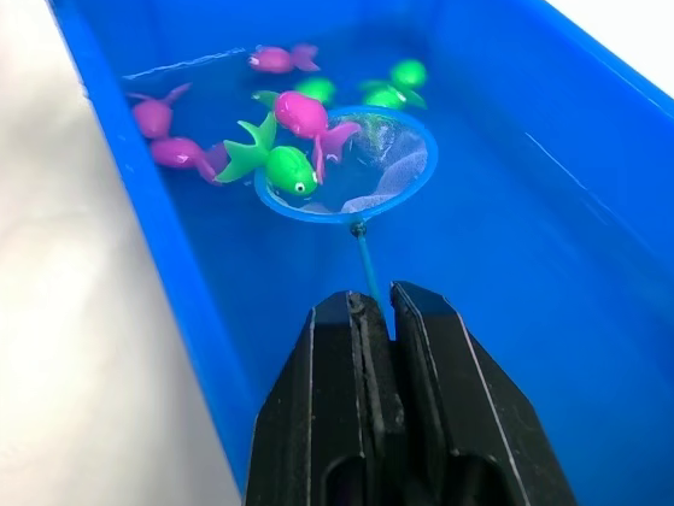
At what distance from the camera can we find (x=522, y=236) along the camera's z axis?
0.642ft

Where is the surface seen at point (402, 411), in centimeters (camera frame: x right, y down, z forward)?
(0.9, 2.1, 6.2)

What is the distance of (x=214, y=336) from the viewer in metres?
0.105

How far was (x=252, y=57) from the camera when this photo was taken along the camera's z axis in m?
0.244

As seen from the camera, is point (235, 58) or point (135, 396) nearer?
point (135, 396)

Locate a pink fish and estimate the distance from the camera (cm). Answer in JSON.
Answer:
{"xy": [302, 112], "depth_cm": 19.2}

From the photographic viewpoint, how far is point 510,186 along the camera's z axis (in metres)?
0.210

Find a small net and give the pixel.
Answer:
[347, 163]

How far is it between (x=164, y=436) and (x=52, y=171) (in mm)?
141

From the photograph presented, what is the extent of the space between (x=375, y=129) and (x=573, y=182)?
0.291ft

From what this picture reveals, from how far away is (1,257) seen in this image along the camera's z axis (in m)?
0.196

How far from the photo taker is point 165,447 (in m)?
0.153

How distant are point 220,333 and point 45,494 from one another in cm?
9.4

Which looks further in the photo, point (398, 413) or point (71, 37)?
point (71, 37)

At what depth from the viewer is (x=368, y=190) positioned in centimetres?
18.8

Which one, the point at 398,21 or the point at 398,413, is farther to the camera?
the point at 398,21

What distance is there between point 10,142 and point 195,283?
18.3 centimetres

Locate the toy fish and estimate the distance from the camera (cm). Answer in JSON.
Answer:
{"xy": [288, 168], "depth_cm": 18.2}

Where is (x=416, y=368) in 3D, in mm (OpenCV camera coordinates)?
(11, 16, 67)

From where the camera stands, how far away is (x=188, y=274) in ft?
0.378
